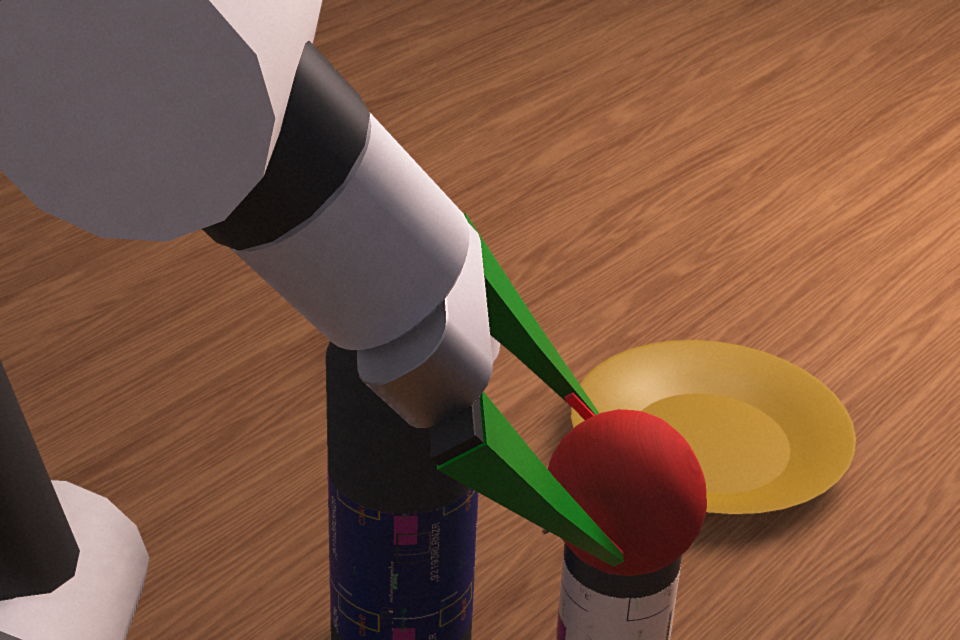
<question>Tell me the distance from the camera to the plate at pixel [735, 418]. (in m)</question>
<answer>1.25 m</answer>
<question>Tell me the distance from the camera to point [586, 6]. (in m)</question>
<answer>1.90 m</answer>
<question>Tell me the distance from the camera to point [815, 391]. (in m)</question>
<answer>1.25 m</answer>
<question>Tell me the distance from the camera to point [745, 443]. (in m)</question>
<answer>1.22 m</answer>
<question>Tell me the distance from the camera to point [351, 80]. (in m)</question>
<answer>1.72 m</answer>
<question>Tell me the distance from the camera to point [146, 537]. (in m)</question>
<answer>1.12 m</answer>
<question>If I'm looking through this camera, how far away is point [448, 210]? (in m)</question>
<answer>0.62 m</answer>
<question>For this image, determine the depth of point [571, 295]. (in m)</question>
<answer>1.39 m</answer>
